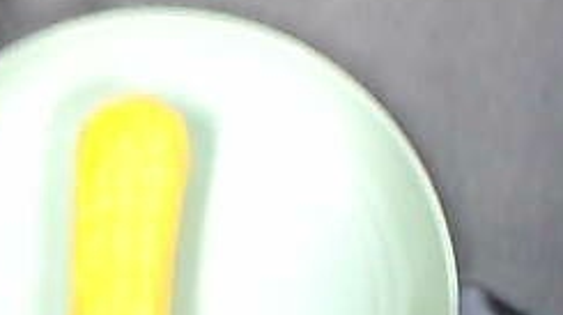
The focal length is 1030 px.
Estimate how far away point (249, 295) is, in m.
0.365
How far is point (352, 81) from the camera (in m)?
0.374
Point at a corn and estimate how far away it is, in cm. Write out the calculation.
Position in the image: (120, 297)
Endpoints: (67, 301), (173, 309)
Apparent size = √((173 − 67)² + (309 − 301)²) = 106 px
Physical size ≈ 3.4 cm
Distance from the camera = focal length × physical size / apparent size = 1030 × 3.4 / 106 = 33.0 cm
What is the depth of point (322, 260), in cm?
36.9
